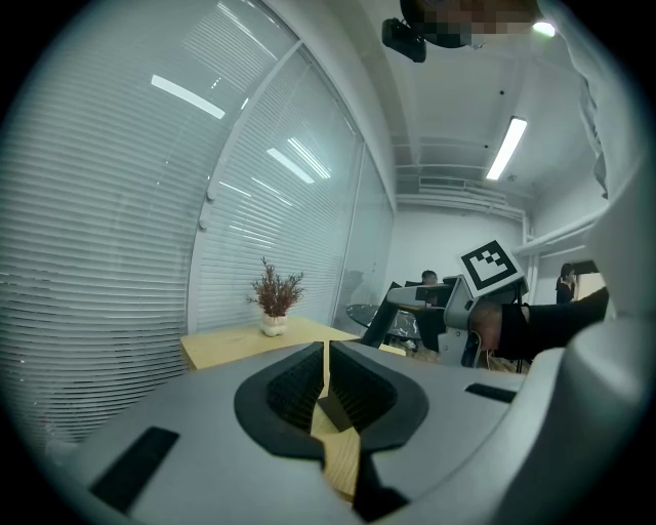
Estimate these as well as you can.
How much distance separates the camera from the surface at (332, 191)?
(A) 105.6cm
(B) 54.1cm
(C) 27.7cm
A
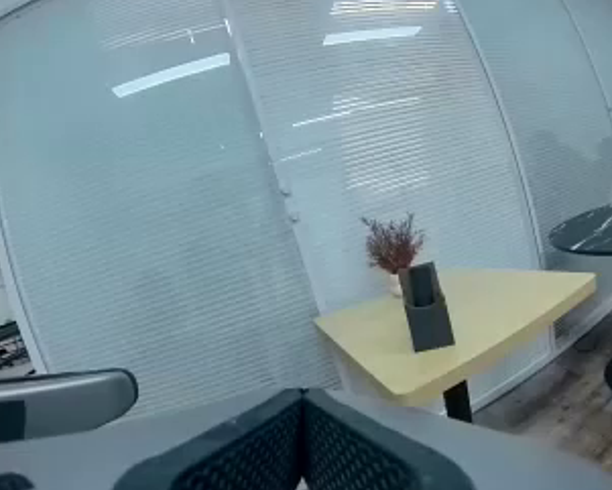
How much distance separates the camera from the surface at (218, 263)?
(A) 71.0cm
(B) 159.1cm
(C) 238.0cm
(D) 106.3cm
D
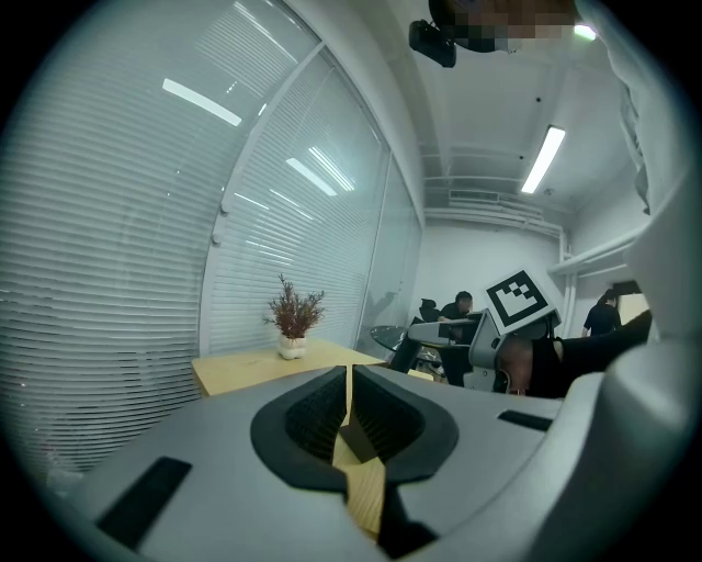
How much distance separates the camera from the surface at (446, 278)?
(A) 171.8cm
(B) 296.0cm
B
